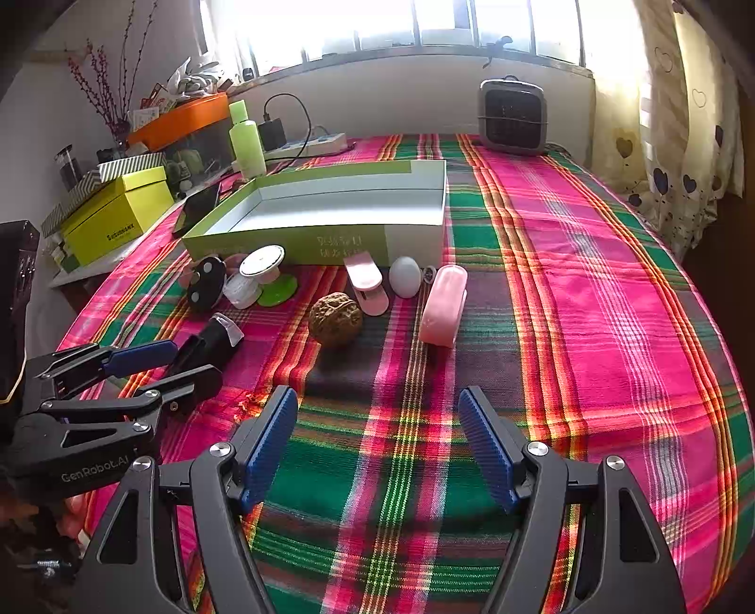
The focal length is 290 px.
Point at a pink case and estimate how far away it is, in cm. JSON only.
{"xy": [443, 304], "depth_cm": 14.6}
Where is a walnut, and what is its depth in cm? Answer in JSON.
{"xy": [336, 319], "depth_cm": 15.1}
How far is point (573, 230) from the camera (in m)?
0.215
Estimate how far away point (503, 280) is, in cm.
18.4
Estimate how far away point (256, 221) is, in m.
0.302
